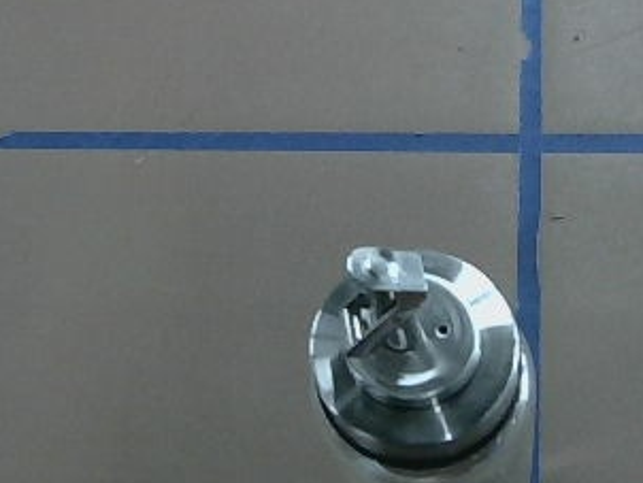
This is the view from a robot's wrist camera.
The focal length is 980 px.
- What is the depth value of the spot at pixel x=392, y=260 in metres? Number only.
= 0.208
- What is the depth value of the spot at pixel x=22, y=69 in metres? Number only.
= 0.508
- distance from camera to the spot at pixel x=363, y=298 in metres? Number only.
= 0.234
